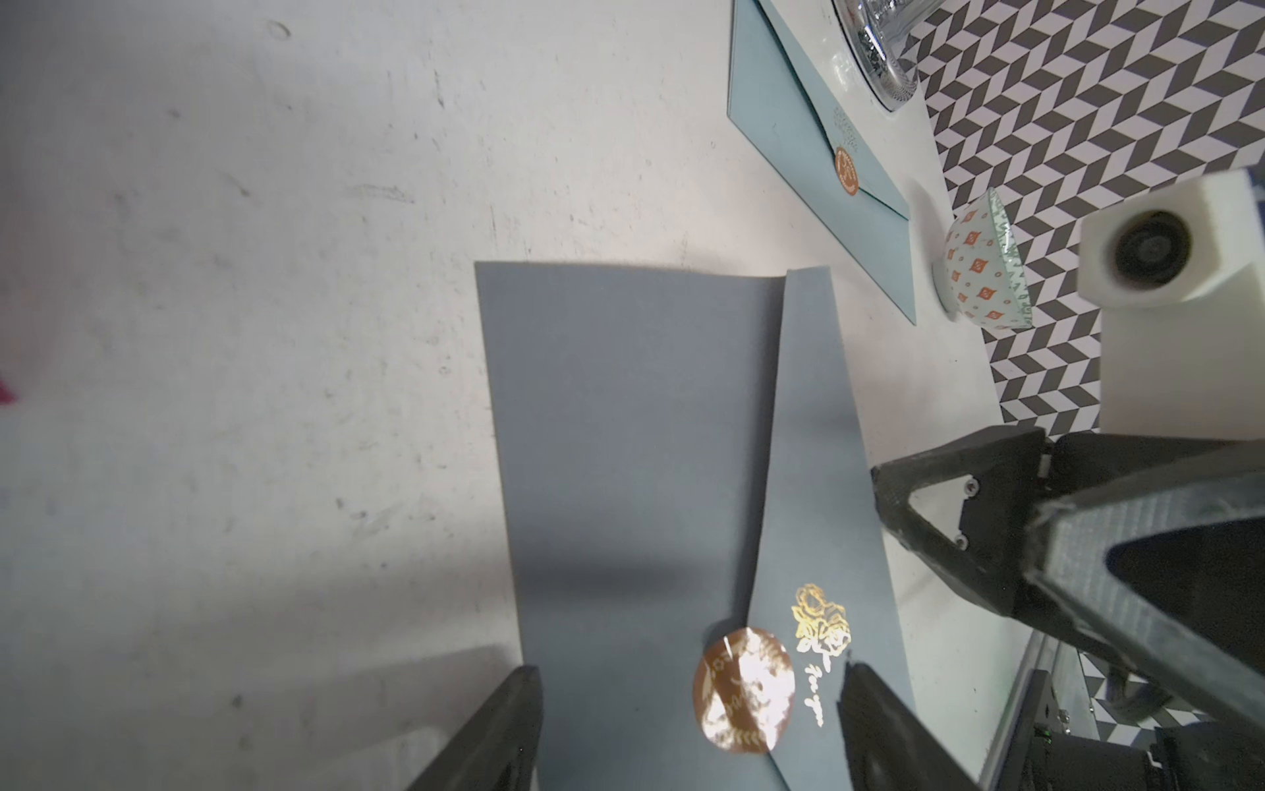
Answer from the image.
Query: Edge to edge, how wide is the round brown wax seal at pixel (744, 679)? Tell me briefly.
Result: About 30 mm.
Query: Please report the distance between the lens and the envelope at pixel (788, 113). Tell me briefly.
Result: Depth: 254 mm.
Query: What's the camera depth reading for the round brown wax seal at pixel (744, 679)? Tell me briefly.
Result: Maybe 127 mm.
